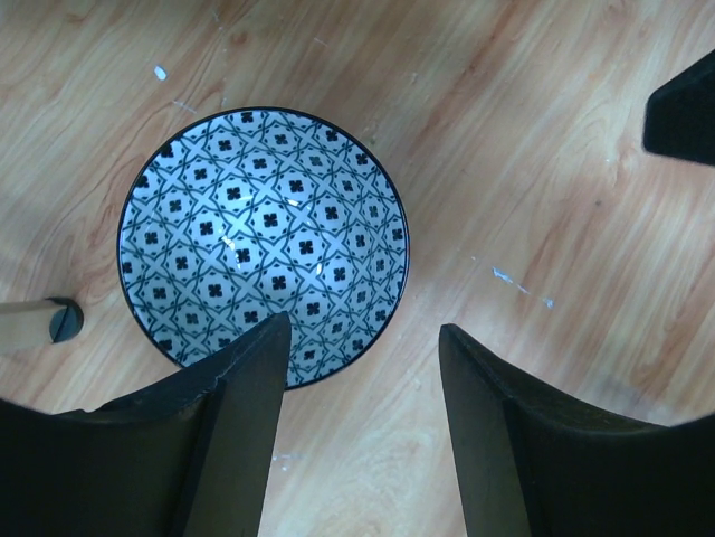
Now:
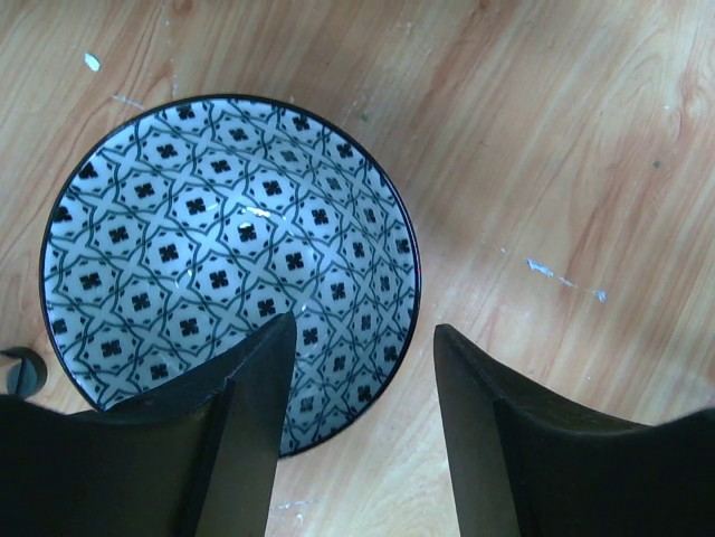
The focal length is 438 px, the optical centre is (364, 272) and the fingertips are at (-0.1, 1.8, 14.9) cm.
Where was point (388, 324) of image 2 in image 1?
[380, 295]
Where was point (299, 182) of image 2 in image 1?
[319, 183]
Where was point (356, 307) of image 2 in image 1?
[353, 286]
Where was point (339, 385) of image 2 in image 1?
[336, 341]
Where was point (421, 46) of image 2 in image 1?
[422, 92]
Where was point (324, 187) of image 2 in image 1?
[339, 188]
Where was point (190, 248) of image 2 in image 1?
[223, 227]
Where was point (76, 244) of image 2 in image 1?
[147, 206]
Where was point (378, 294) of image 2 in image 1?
[373, 274]
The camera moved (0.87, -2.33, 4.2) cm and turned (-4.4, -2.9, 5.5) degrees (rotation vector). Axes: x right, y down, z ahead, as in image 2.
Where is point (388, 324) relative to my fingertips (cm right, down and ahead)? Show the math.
Same point in image 1: (380, 295)
Lens distortion: small
Without the rotation = (380, 295) rotated by (4.4, 2.9, -5.5) degrees = (403, 259)
Shift in y = 259 - 324 = -65 px
Pixels from centre = 259 - 272 = -13 px
Depth = (focal length * move down - pixels from centre * move ahead) / shift = (438 * (-2.33) - (-13) * 4.2) / (-65) = (-1020.54 - (-54.6)) / (-65) = -965.94 / (-65) = 14.9 cm
Right of the camera = (x - centre x) * depth / focal length = (388 - 364) * 14.9 / 438 = 0.8 cm
Down from the camera = (y - centre y) * depth / focal length = (324 - 272) * 14.9 / 438 = 1.8 cm
Offset = (right, down, depth) - fingertips = (0.8, 1.8, 14.9) - (-0.1, 1.8, 14.9) = (0.9, 0.0, 0.0) cm
Between the fingers? yes
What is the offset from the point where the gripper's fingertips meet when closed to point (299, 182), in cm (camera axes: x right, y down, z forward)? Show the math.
Same point in image 1: (319, 183)
Lens distortion: small
Without the rotation = (319, 183) rotated by (4.4, 2.9, -5.5) degrees = (331, 152)
Shift in x = 331 - 299 = 32 px
Pixels from centre = 331 - 364 = -33 px
Depth = (focal length * move right - pixels from centre * move ahead) / shift = (438 * 0.87 - (-33) * 4.2) / 32 = (381.06 - (-138.6)) / 32 = 519.66 / 32 = 16.2 cm
Right of the camera = (x - centre x) * depth / focal length = (299 - 364) * 16.2 / 438 = -2.4 cm
Down from the camera = (y - centre y) * depth / focal length = (182 - 272) * 16.2 / 438 = -3.3 cm
Offset = (right, down, depth) - fingertips = (-2.4, -3.3, 16.2) - (-0.1, 1.8, 14.9) = (-2.3, -5.1, 1.3) cm
Between the fingers? no
